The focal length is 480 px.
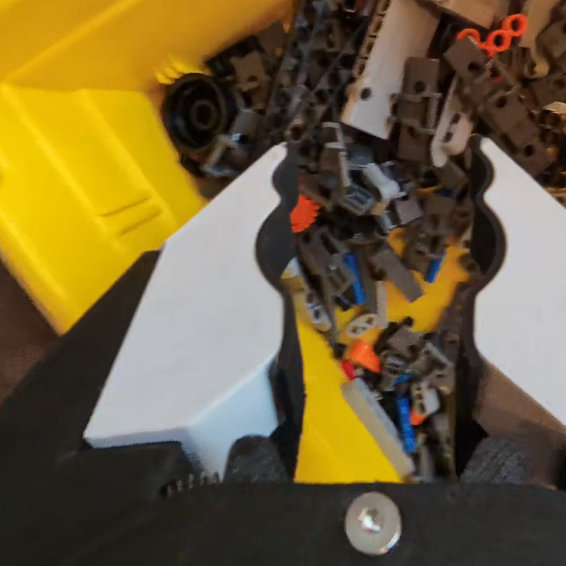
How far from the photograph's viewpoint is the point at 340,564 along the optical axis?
54 mm

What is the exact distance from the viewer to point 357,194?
0.175 meters

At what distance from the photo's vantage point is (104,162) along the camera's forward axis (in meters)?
0.157

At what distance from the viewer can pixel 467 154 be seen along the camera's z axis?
0.582 feet

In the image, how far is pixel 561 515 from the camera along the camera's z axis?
51mm

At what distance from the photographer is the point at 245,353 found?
0.079 metres

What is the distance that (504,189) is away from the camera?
0.323 feet

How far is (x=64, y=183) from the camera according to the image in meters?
0.142
